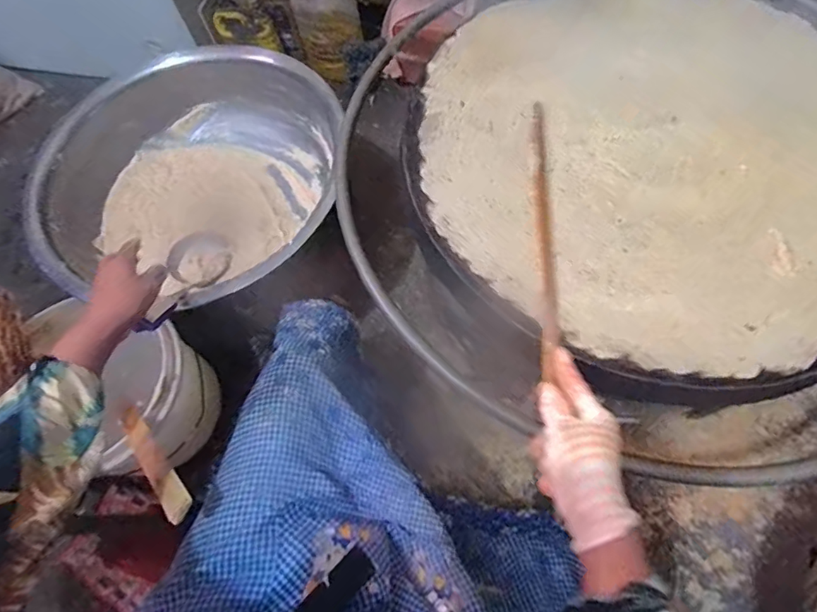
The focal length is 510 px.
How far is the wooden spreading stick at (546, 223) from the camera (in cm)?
59.3
